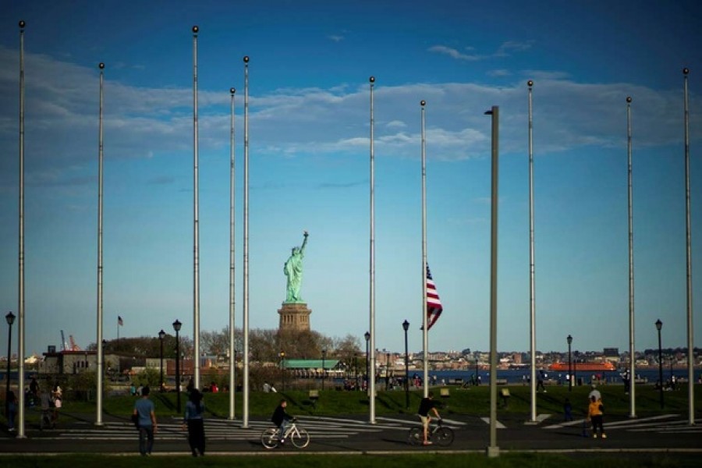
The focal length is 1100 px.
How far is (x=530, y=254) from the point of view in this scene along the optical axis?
5412 centimetres

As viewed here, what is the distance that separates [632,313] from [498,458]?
2486 centimetres

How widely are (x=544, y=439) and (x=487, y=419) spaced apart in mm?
15767

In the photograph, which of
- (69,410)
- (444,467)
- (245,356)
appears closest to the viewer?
(444,467)

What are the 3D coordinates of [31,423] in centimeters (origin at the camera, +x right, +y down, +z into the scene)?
(-1513, 896, 5219)

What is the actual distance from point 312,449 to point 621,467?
38.6 ft

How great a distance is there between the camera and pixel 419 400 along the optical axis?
2702 inches

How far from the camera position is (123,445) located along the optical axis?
38.4 metres

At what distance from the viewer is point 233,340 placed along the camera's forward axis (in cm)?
5516

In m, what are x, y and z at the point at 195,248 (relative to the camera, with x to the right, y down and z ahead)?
(-6.70, 0.62, 47.44)

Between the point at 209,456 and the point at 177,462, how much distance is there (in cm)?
204

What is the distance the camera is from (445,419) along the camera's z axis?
57.6 metres

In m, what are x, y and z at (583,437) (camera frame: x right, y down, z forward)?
(9.23, 8.08, 43.81)

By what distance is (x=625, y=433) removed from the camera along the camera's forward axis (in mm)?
46188

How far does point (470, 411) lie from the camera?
213ft

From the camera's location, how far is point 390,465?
3027 cm

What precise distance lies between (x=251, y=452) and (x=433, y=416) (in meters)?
24.4

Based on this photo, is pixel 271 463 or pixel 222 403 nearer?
pixel 271 463

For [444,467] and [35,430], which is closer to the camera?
[444,467]

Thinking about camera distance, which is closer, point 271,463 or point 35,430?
point 271,463

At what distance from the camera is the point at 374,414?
51812 mm

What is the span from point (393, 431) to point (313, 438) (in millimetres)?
5296

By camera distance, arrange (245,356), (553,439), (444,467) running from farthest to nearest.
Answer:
(245,356) > (553,439) > (444,467)
